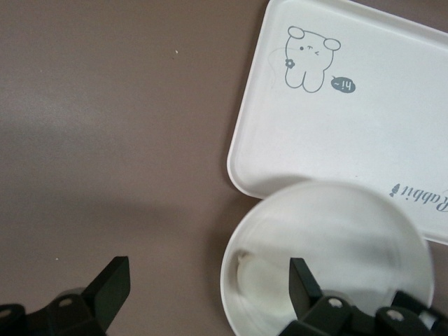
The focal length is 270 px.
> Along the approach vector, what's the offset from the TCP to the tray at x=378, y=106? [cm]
about 14.4cm
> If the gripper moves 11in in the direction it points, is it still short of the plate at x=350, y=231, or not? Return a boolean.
false
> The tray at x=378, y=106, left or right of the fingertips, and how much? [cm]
17.8cm to the right
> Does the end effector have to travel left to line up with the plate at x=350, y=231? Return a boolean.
false
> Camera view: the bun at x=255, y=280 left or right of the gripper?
right
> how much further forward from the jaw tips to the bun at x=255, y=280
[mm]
about 109mm
